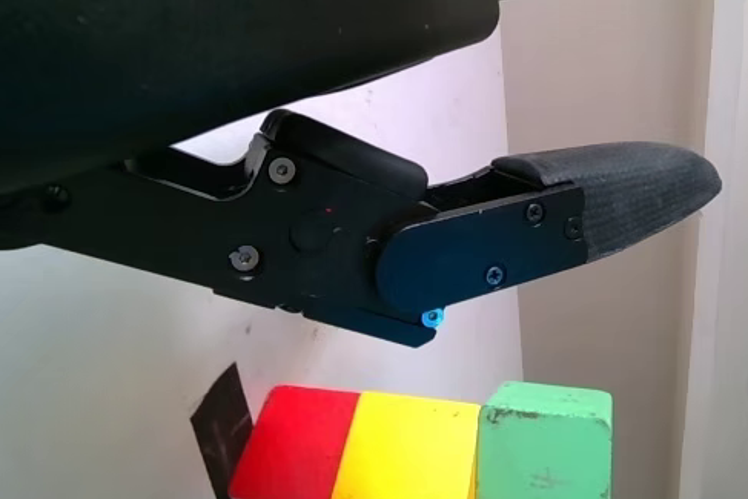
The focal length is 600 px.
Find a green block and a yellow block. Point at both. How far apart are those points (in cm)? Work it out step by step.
Green block: at (546, 436), depth: about 21.4 cm
Yellow block: at (406, 479), depth: about 21.6 cm
Gap in the image plane: about 5.3 cm
Depth gap = 21.6 - 21.4 = 0.2 cm
Total distance = sqrt(gap in the image plane^2 + depth gap^2) = sqrt(5.3^2 + 0.2^2) = 5.3 cm
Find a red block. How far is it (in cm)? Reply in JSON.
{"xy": [286, 472], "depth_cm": 22.8}
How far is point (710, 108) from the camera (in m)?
0.77
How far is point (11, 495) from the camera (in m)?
0.15
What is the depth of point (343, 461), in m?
0.23
